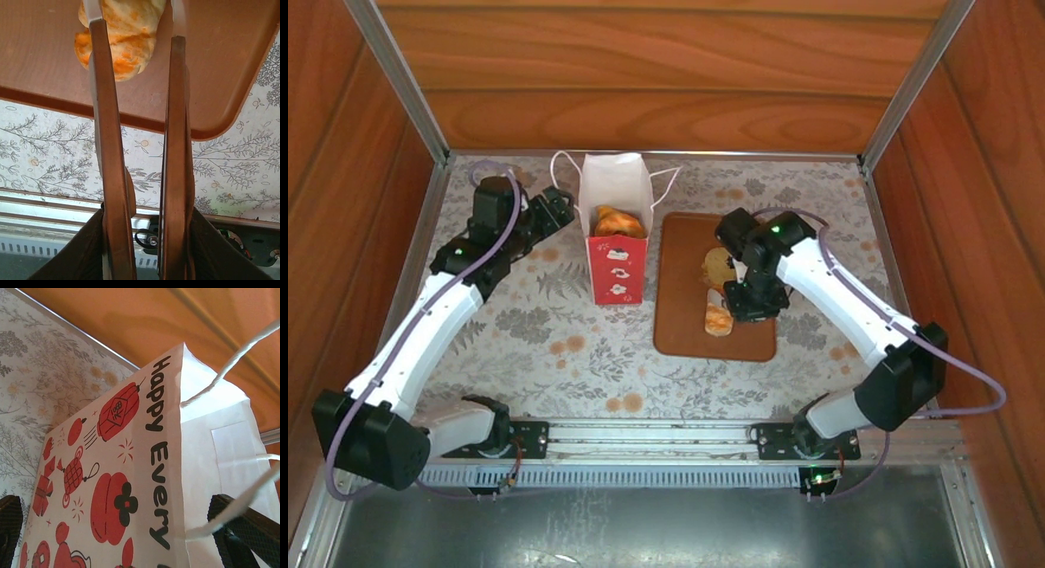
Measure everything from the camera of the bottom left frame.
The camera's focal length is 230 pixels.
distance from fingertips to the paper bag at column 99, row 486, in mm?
The gap is 101 mm.
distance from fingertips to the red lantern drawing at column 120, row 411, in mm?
The gap is 119 mm.
